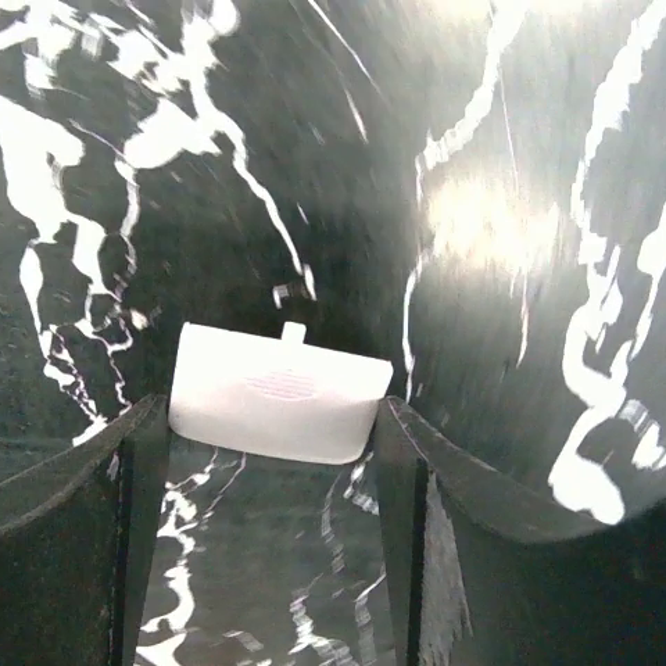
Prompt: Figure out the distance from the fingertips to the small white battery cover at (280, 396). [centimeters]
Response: 1.2

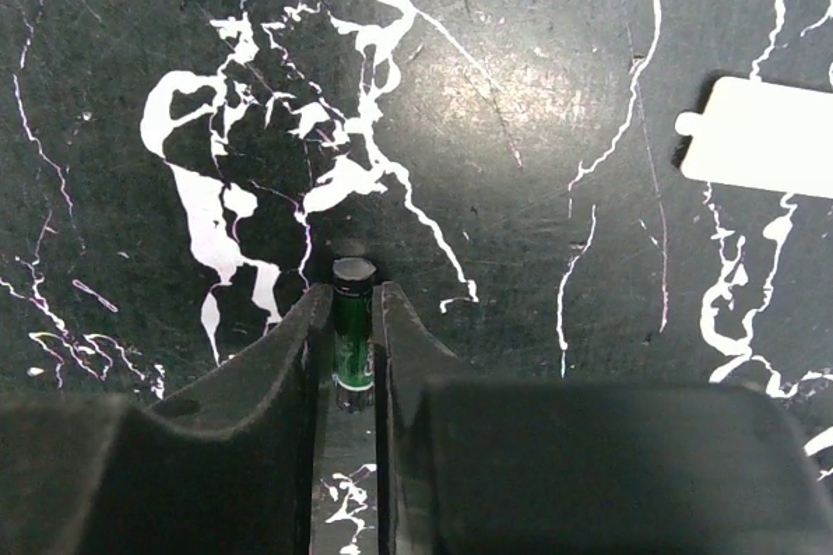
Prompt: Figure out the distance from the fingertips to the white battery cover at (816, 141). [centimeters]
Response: 11.6

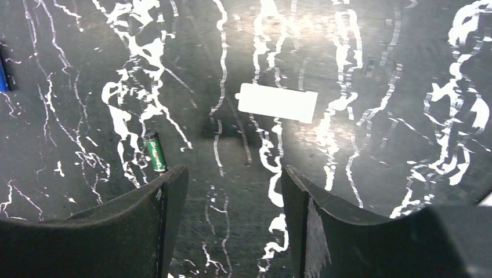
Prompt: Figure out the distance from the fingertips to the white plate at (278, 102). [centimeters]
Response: 8.9

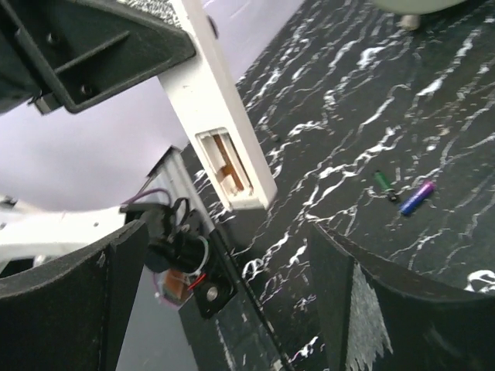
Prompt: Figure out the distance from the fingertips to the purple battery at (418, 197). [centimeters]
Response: 28.0

